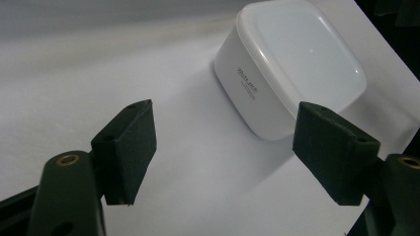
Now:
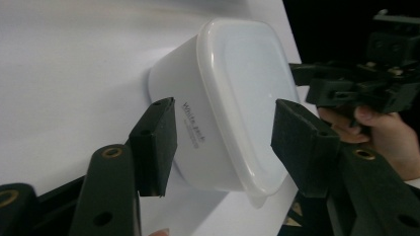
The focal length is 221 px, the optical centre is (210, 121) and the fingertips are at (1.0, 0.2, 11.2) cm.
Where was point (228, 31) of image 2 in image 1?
[260, 11]
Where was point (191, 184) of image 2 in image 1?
[261, 136]
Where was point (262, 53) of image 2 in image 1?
[298, 22]
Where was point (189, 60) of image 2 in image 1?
[236, 40]
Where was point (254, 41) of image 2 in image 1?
[288, 15]
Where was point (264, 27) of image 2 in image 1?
[298, 1]
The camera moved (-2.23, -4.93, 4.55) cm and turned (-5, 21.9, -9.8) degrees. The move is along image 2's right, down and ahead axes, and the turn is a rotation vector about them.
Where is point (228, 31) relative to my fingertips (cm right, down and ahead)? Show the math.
Match in image 1: (260, 11)
Lens distortion: small
Without the rotation = (260, 11) rotated by (5, -21.9, 9.8) degrees = (195, -7)
Shift in y = -7 − 31 = -38 px
Pixels from centre = -7 − 121 = -128 px
Depth = (focal length × move down − pixels from centre × move ahead) ÷ shift = (221 × (-4.93) − (-128) × 4.55) ÷ (-38) = (-1089.53 − (-582.4)) ÷ (-38) = -507.13 ÷ (-38) = 13.3 cm
Right of the camera = (x − centre x) × depth ÷ focal length = (228 − 210) × 13.3 ÷ 221 = 1.1 cm
Down from the camera = (y − centre y) × depth ÷ focal length = (31 − 121) × 13.3 ÷ 221 = -5.4 cm
From the fingertips = (right, down, depth) − fingertips = (1.1, -5.4, 13.3) − (1.0, 0.2, 11.2) = (0.1, -5.6, 2.1) cm
Would the fingertips close on that exact spot? no
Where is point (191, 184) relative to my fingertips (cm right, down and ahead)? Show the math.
Match in image 1: (261, 136)
Lens distortion: small
Without the rotation = (261, 136) rotated by (5, -21.9, 9.8) degrees = (174, 118)
Shift in y = 118 − 184 = -66 px
Pixels from centre = 118 − 121 = -3 px
Depth = (focal length × move down − pixels from centre × move ahead) ÷ shift = (221 × (-4.93) − (-3) × 4.55) ÷ (-66) = (-1089.53 − (-13.65)) ÷ (-66) = -1075.88 ÷ (-66) = 16.3 cm
Right of the camera = (x − centre x) × depth ÷ focal length = (191 − 210) × 16.3 ÷ 221 = -1.4 cm
Down from the camera = (y − centre y) × depth ÷ focal length = (184 − 121) × 16.3 ÷ 221 = 4.6 cm
From the fingertips = (right, down, depth) − fingertips = (-1.4, 4.6, 16.3) − (1.0, 0.2, 11.2) = (-2.4, 4.4, 5.1) cm
Would the fingertips close on that exact spot? no
